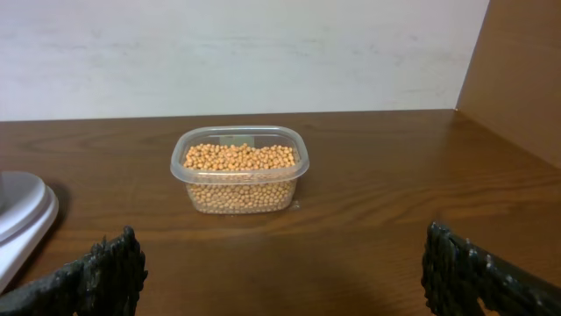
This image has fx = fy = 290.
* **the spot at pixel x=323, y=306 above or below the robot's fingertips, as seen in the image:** below
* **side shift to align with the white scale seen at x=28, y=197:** 27.6 centimeters to the left
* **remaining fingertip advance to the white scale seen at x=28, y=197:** 18.9 centimeters
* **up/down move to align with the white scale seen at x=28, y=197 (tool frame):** 9.9 centimeters down
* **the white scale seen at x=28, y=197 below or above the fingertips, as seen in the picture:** above
